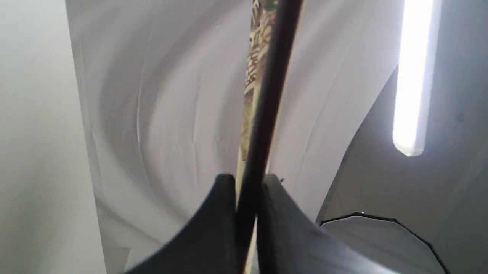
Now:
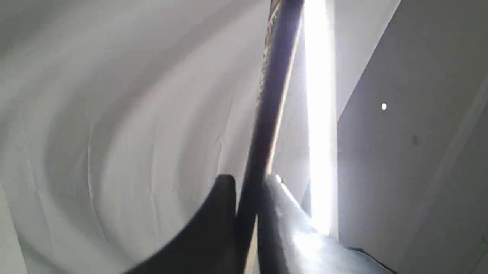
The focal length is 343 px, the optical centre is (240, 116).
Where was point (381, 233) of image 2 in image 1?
[415, 209]
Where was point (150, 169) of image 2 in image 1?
[194, 118]
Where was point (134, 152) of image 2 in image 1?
[180, 100]
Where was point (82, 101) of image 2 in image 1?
[134, 46]
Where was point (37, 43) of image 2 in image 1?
out of view
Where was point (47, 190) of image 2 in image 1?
[99, 132]
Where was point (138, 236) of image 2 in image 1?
[179, 182]
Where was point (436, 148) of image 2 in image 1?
[484, 126]
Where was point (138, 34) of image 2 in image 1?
out of view
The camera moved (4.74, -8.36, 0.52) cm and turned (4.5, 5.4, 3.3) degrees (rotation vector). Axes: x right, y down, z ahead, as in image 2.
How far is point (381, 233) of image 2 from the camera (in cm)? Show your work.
Same point in image 1: (415, 209)
Lens distortion: small
Corrected for the turn = (415, 209) rotated by (-4.5, -5.4, -3.3) degrees = (385, 225)
Shift in y = 225 - 233 = -8 px, too small to triangulate
Depth by eye ≈ 363.2 cm
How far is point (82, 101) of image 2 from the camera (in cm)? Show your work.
Same point in image 1: (134, 46)
Lens distortion: small
Corrected for the turn = (134, 46) rotated by (-4.5, -5.4, -3.3) degrees = (96, 79)
Shift in y = 79 - 101 = -22 px
Pixels from centre = 79 - 116 = -37 px
Depth = (focal length * move down - pixels from centre * move ahead) / shift = (343 * (-8.36) - (-37) * 0.52) / (-22) = (-2867.48 - (-19.24)) / (-22) = -2848.24 / (-22) = 129.5 cm
